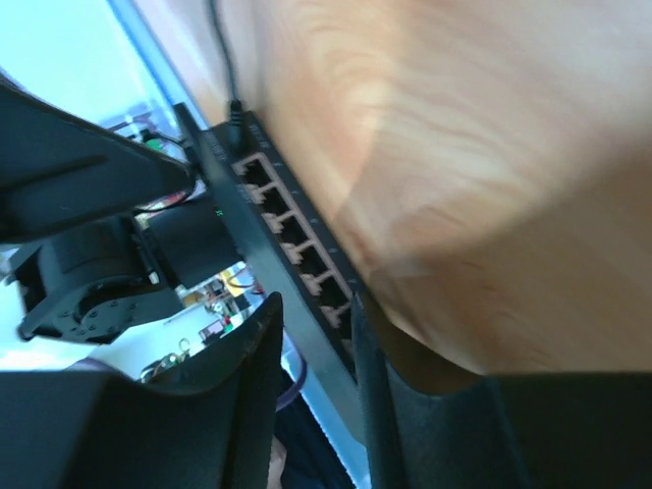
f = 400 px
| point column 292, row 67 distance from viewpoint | 12 centimetres |
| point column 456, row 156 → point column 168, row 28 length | 24 centimetres |
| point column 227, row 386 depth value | 6 centimetres |
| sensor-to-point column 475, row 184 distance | 7 centimetres |
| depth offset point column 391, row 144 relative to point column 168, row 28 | -15 centimetres |
